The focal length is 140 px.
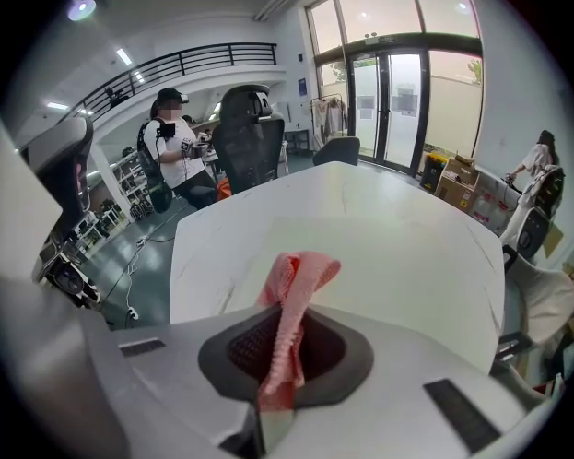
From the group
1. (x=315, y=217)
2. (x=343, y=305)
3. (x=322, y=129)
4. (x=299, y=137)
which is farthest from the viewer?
(x=299, y=137)

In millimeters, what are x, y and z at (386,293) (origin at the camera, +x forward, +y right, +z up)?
(159, 140, -89)

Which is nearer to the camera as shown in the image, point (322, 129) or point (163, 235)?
point (163, 235)

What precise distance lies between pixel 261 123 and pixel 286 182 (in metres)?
0.41

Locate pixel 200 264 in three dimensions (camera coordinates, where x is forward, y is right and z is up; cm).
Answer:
(24.9, -17.4, -6.8)

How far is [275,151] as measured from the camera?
847 mm

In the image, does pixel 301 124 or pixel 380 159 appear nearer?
pixel 380 159

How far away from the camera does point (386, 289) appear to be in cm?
16.3

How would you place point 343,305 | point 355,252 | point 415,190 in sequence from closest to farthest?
1. point 343,305
2. point 355,252
3. point 415,190

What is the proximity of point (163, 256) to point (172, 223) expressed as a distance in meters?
0.88

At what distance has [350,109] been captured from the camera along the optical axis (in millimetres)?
2472

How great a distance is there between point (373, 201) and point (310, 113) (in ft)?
13.39

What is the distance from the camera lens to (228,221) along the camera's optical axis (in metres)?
0.35

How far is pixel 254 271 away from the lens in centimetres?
22.4

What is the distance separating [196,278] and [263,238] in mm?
150

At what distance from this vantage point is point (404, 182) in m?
2.08

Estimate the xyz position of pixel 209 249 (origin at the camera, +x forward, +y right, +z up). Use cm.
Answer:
(27.8, -16.8, -4.2)

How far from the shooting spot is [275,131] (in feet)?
2.44

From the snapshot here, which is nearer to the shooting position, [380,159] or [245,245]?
[245,245]

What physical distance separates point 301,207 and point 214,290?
0.26m

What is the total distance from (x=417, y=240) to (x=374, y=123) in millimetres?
3471

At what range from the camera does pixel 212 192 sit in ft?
2.61

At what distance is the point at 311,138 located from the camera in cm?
353.3
